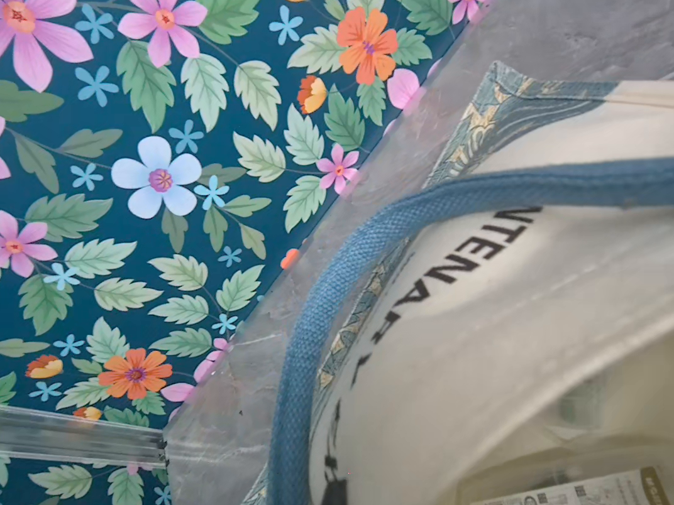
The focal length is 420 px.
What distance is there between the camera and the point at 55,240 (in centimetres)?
46.7

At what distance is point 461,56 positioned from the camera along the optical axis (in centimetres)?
49.1

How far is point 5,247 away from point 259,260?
0.26m

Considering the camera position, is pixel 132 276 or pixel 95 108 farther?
pixel 132 276

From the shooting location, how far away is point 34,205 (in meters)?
0.44

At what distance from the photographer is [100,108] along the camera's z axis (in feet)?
1.39

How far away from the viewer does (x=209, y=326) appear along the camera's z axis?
1.935 feet

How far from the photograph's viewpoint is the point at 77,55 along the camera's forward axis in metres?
0.40

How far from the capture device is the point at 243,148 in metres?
0.49

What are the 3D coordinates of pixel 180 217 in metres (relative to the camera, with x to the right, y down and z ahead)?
(-0.180, -0.038, 0.503)

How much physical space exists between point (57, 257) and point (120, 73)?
20.0cm

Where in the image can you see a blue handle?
(530,189)

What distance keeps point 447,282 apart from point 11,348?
0.57 metres

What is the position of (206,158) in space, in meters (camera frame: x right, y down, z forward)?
(-0.143, -0.097, 0.482)

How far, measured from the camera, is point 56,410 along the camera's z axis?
22.47 inches

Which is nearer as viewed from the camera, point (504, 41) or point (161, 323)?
point (504, 41)

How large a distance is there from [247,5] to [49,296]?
1.201ft
